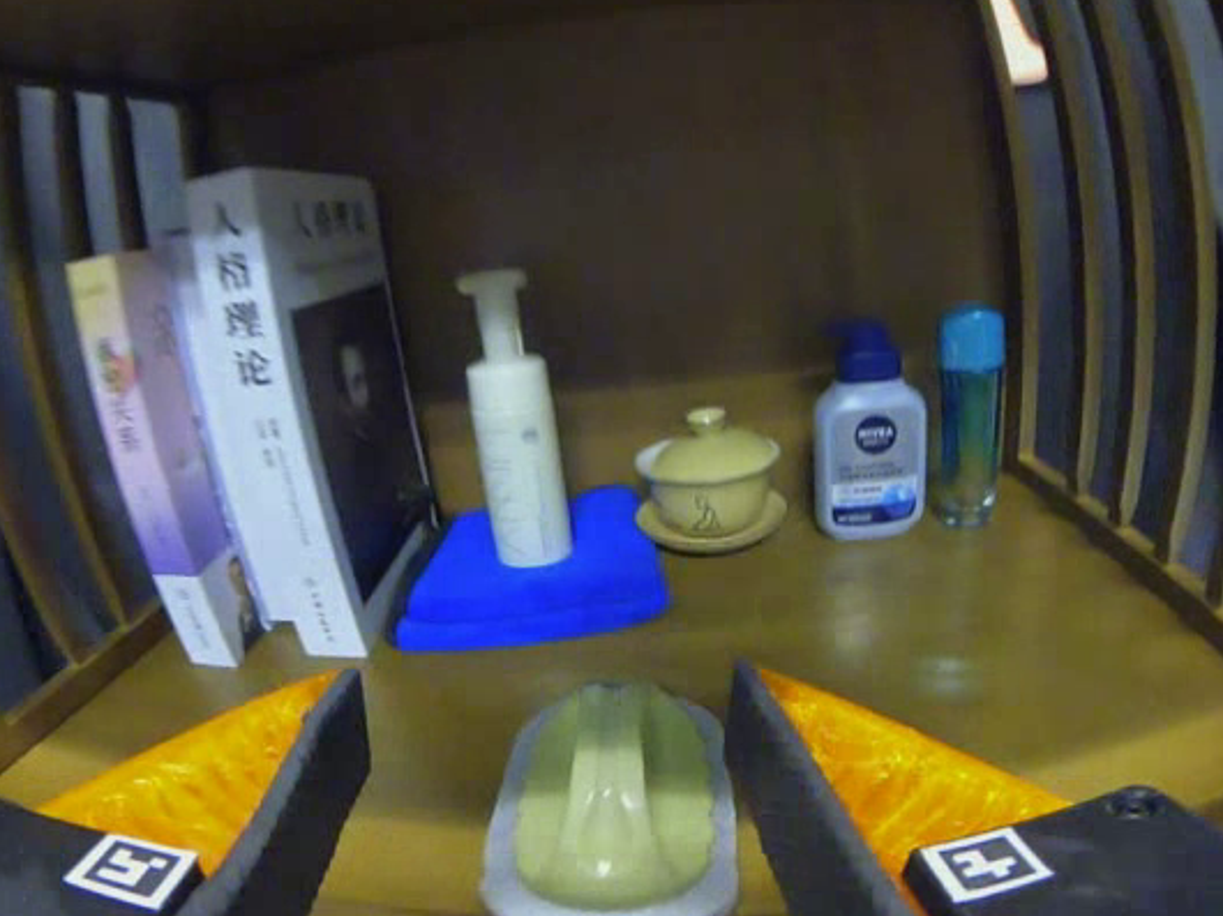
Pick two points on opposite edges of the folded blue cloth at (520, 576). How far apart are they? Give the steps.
Real size ≈ 13.0 cm
Edge pixels: (408, 599), (654, 549)
Size in pixels = √((654 − 408)² + (599 − 549)²) = 251 px
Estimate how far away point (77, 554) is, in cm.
32.7
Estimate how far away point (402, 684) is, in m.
0.32
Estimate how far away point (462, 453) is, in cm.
50.2
